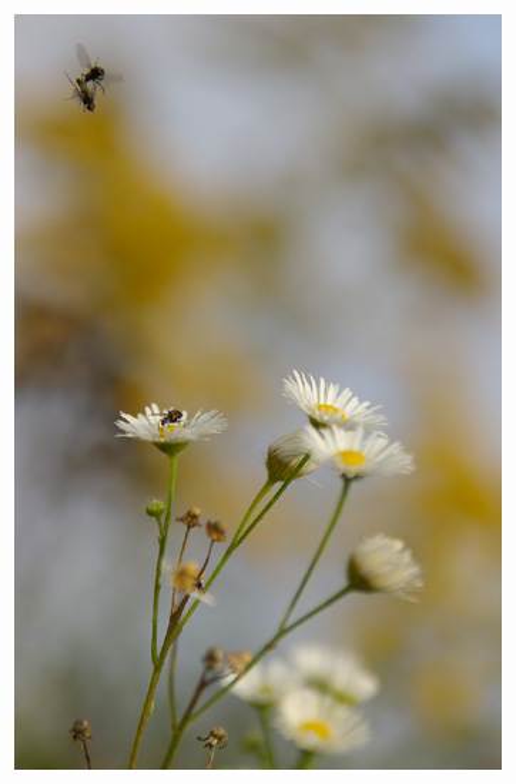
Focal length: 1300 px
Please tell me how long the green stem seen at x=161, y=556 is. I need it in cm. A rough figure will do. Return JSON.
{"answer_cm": 3}
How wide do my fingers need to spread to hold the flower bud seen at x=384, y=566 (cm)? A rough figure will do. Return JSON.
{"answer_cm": 1}
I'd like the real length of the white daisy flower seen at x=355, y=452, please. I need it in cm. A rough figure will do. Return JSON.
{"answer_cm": 2}
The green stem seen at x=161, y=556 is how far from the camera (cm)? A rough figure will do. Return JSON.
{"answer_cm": 21}
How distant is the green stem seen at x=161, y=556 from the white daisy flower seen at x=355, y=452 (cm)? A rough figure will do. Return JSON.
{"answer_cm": 3}
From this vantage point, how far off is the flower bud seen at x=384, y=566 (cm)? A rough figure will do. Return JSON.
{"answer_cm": 20}
